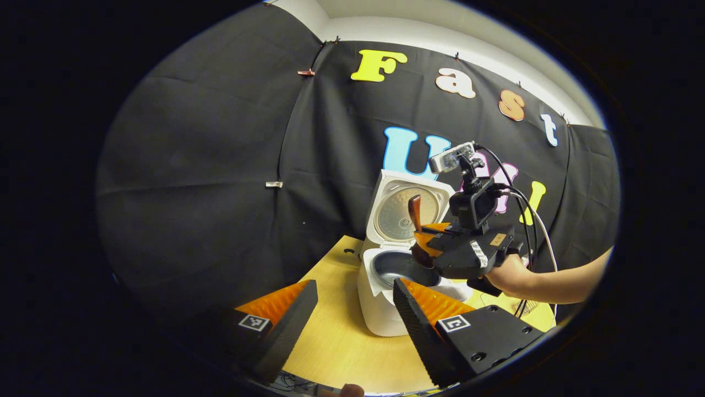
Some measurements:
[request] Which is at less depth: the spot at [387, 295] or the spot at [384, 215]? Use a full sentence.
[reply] Looking at the spot at [387, 295] and the spot at [384, 215], what sits nearer the lens is the spot at [387, 295].
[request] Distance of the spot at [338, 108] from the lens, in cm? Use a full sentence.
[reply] The spot at [338, 108] lies at roughly 78.3 centimeters from the camera.
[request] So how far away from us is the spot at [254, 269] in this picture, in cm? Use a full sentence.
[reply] Relative to the camera, the spot at [254, 269] sits at a depth of 79.7 centimeters.
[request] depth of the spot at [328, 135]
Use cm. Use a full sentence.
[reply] The z-distance from the camera to the spot at [328, 135] is 82.6 centimeters.
